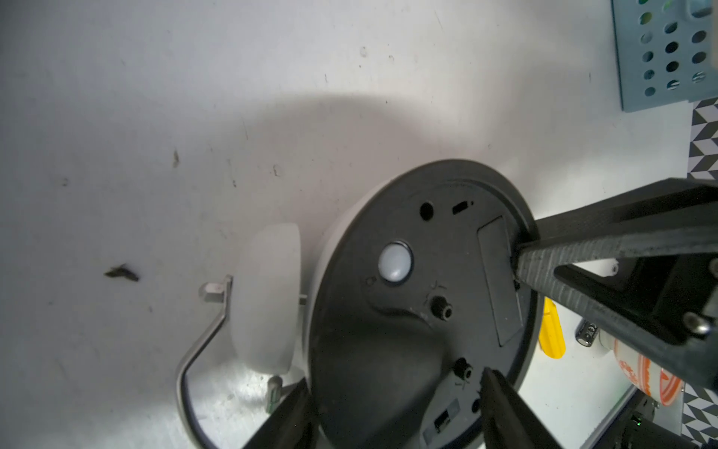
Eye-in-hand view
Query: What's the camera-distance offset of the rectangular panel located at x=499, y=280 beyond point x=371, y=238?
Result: ~3.1 cm
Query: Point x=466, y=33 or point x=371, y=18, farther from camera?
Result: Point x=466, y=33
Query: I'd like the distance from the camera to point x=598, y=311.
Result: ~10.9 cm
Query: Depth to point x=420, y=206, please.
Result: ~10.0 cm
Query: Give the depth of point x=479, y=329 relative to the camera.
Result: ~11.5 cm
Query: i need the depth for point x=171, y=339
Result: ~10.1 cm
